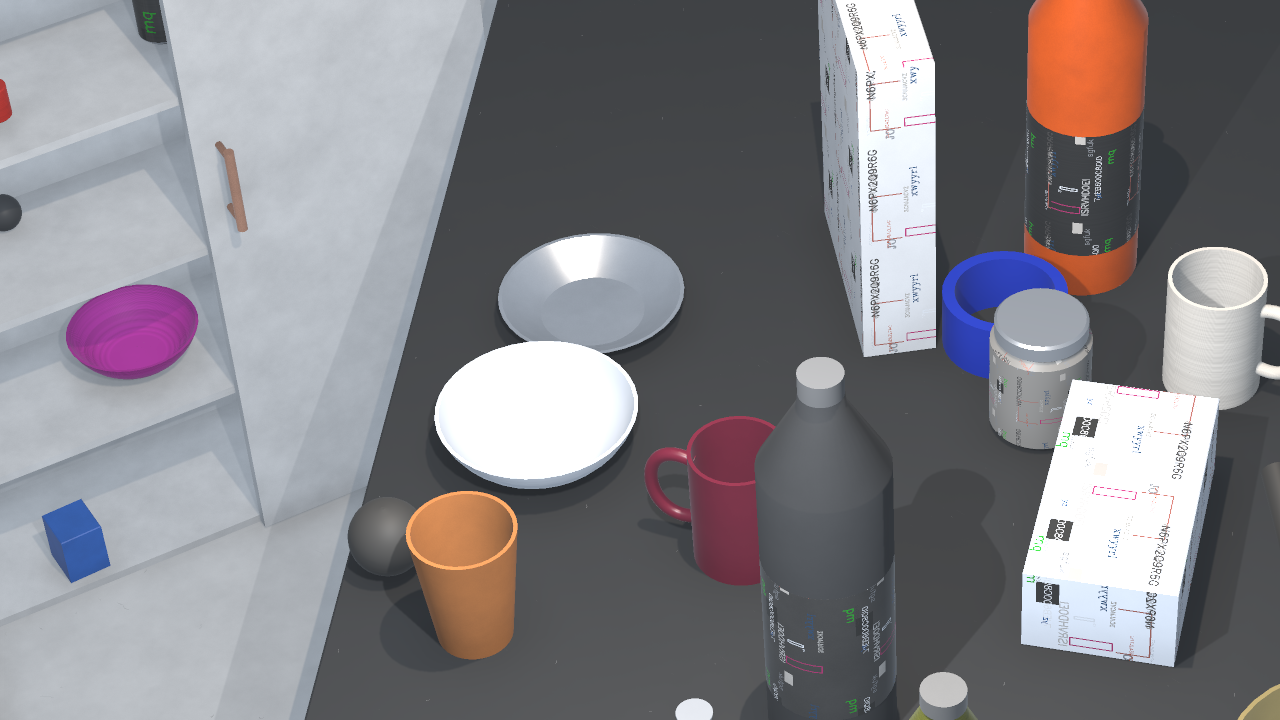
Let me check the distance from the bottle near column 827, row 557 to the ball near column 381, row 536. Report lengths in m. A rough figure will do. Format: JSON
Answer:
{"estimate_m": 0.4}
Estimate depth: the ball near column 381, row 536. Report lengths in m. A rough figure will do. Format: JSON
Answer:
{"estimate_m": 2.3}
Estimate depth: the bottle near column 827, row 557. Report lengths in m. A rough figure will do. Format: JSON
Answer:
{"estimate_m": 2.1}
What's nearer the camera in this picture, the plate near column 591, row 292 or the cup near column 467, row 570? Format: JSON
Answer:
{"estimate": "cup"}
